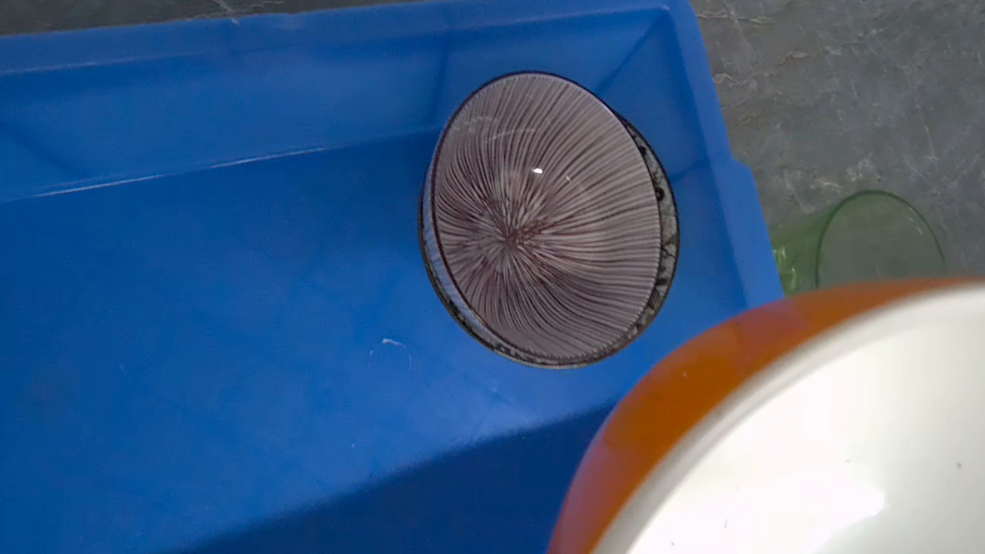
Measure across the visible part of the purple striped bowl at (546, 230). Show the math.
Actual size ~ 11.5 cm
Edge pixels: (464, 329), (628, 121)
Size in the image = sqrt((628 - 464)**2 + (329 - 121)**2) = 265 px
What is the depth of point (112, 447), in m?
0.235
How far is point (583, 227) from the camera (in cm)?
27.7
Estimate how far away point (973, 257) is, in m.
0.417
